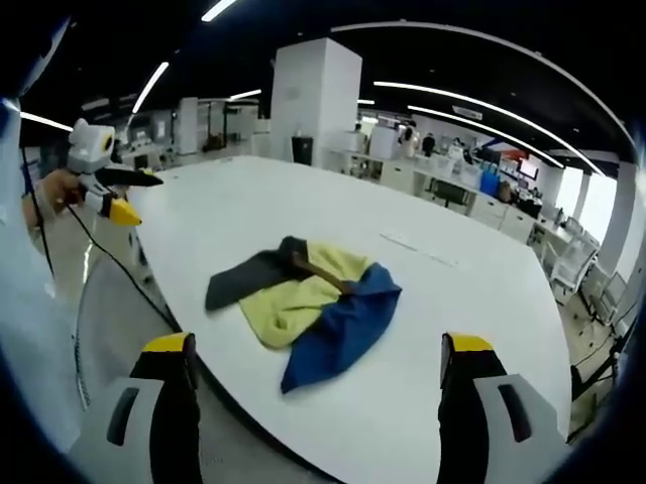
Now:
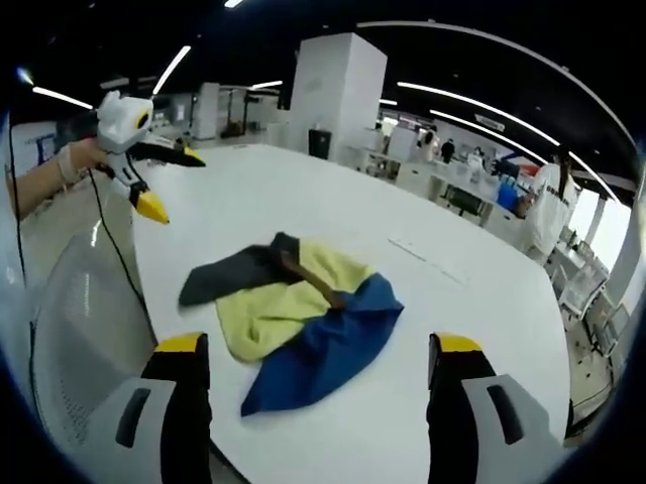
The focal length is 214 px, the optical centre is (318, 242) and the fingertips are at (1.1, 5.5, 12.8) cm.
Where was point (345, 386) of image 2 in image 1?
[364, 357]
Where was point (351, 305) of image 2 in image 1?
[358, 291]
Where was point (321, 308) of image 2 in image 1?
[333, 295]
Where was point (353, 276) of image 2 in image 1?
[356, 267]
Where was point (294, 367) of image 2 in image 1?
[319, 346]
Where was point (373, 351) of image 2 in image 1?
[382, 325]
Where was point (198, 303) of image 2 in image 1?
[223, 305]
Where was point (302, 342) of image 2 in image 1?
[323, 325]
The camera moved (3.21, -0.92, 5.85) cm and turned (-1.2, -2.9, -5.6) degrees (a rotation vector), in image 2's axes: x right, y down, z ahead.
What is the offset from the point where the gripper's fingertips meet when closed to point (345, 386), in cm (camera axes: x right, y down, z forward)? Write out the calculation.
Match in image 1: (364, 357)
Lens distortion: too large to triangulate
Depth ~ 23.2 cm
Right of the camera ~ 3.6 cm
Down from the camera ~ 18.8 cm
Offset = (right, down, depth) - fingertips = (3.6, 18.8, 23.2) - (1.1, 5.5, 12.8) = (2.5, 13.3, 10.4) cm
Between the fingers? no
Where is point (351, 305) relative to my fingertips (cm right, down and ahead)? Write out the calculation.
Match in image 1: (358, 291)
Lens distortion: too large to triangulate
Depth ~ 31.0 cm
Right of the camera ~ 5.0 cm
Down from the camera ~ 9.5 cm
Offset = (right, down, depth) - fingertips = (5.0, 9.5, 31.0) - (1.1, 5.5, 12.8) = (3.9, 4.0, 18.2) cm
Between the fingers? no
